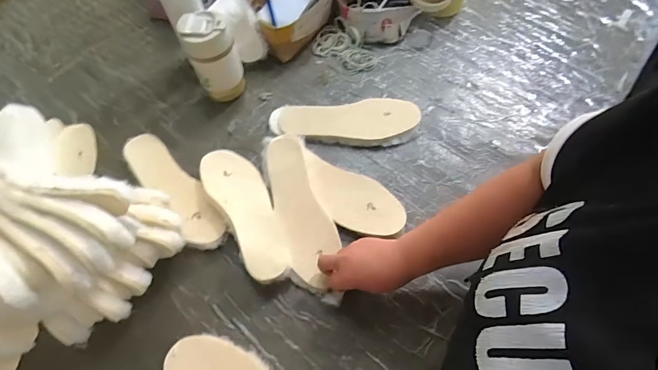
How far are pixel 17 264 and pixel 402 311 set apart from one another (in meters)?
0.454

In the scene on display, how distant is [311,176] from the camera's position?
2.039 ft

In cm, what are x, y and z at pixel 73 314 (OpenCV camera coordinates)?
(-32.1, 16.2, 47.2)

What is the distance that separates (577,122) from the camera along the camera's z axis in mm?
378

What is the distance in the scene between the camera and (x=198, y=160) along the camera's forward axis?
66.1cm

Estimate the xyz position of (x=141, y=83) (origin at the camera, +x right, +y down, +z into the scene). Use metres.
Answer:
(-0.373, -0.201, 0.748)

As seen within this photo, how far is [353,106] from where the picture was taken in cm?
69.0

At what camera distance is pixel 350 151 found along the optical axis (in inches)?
26.63

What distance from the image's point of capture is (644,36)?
2.420 feet

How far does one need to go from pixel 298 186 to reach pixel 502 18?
578 mm

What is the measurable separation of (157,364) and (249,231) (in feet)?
0.719

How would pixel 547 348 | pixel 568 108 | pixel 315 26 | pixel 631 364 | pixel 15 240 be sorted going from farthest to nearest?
pixel 315 26
pixel 568 108
pixel 15 240
pixel 547 348
pixel 631 364

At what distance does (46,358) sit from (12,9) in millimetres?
771

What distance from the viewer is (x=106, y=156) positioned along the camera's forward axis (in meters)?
0.679

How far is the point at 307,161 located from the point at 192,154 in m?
0.206

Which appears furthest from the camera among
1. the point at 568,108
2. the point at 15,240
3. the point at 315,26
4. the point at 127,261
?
the point at 315,26

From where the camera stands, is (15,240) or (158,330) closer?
(15,240)

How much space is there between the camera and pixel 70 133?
1.862ft

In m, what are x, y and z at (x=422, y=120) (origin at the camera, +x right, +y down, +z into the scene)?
(0.173, -0.118, 0.691)

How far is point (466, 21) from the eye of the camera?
0.800 meters

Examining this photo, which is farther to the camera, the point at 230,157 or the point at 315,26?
the point at 315,26

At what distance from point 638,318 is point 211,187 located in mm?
541

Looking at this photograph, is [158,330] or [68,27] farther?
[68,27]
